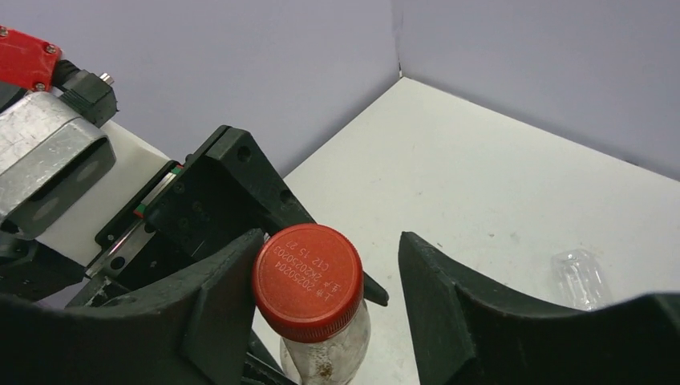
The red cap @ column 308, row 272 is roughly 3.7 cm across.
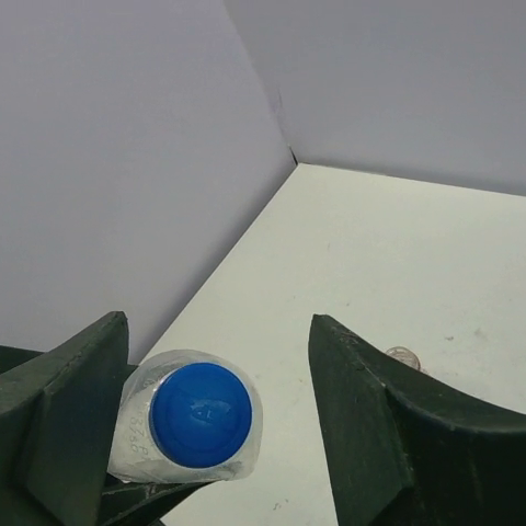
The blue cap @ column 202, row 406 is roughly 2.9 cm across.
